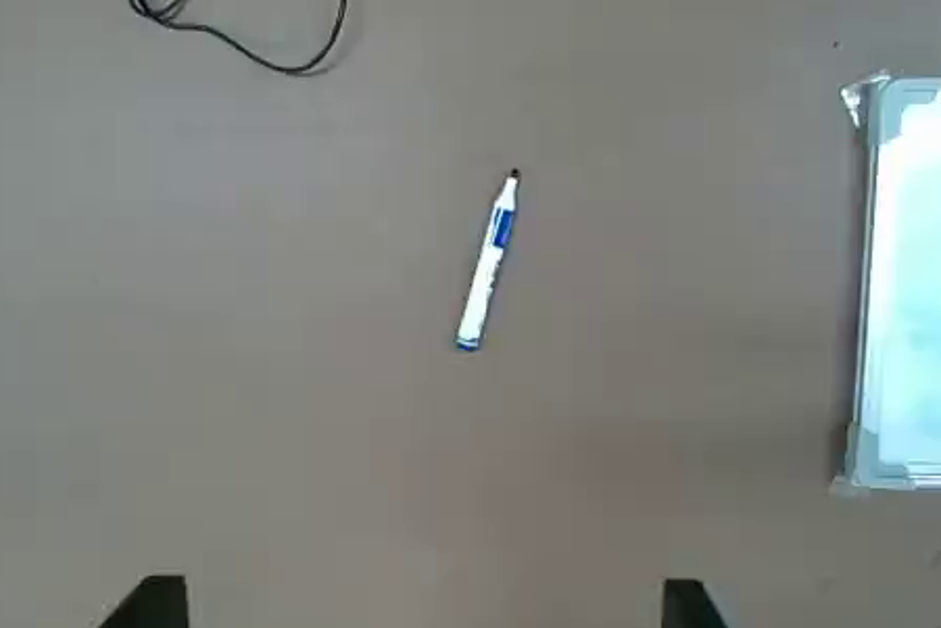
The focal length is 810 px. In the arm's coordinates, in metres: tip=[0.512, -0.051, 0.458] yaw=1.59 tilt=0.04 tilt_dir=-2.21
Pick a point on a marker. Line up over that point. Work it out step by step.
Marker: at (487, 263)
Spot straight below the gripper: (490, 333)
Gap right in the picture ≈ -0.002 m
Gap up in the picture ≈ 0.052 m
Picture right, in the arm's axes = (cos(yaw), sin(yaw)) = (cos(1.59), sin(1.59)) = (-0.019, 1.000)
Picture up, in the arm's axes = (-sin(yaw), cos(yaw)) = (-1.000, -0.019)
Move = gap right × picture right + gap up × picture up = -0.002 × (-0.019, 1.000) + 0.052 × (-1.000, -0.019) = (-0.052, -0.003) m
New position = tip + move = (0.512, -0.051) + (-0.052, -0.003) = (0.460, -0.054) m
Length of the move = √((-0.052)² + (-0.003)²) = 0.052 m
Already lined up (within 0.02 m)? 0.052 ≥ 0.02, so no
